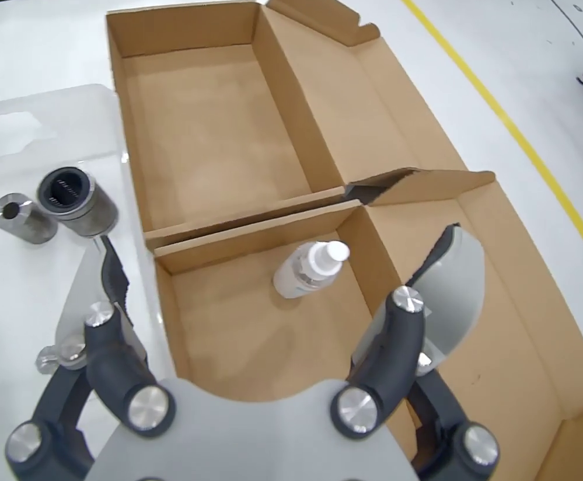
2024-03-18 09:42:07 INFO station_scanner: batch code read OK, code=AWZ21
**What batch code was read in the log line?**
AWZ21

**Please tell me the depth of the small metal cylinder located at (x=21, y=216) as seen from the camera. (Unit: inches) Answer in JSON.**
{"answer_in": 9.2}

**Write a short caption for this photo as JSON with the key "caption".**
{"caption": "A robotic gripper reaches over cardboard boxes on a white surface"}

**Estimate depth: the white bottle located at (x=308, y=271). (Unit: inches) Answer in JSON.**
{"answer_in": 8.7}

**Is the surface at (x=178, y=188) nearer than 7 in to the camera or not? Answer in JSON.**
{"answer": false}

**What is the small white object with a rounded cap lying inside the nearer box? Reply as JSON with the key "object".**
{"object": "bottle"}

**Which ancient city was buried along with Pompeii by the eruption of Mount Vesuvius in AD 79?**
Herculaneum was buried along with Pompeii in that eruption.

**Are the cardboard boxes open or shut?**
The cardboard boxes are open.

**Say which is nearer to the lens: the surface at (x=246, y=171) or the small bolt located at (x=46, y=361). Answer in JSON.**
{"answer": "small bolt located at (x=46, y=361)"}

